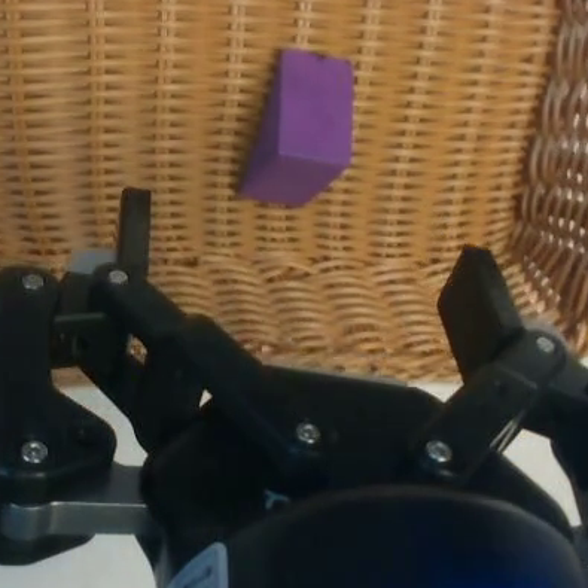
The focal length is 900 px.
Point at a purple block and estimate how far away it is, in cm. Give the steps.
Location: (304, 142)
Opposite edges: (287, 202), (330, 58)
Span in pixels = √((330 - 287)² + (202 - 58)²) = 150 px
True span ≈ 5.4 cm
Distance from the camera = focal length × true span / span in pixels = 900 × 5.4 / 150 = 32.4 cm
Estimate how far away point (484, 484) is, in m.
0.138
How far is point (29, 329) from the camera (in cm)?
16.7
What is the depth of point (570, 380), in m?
0.178
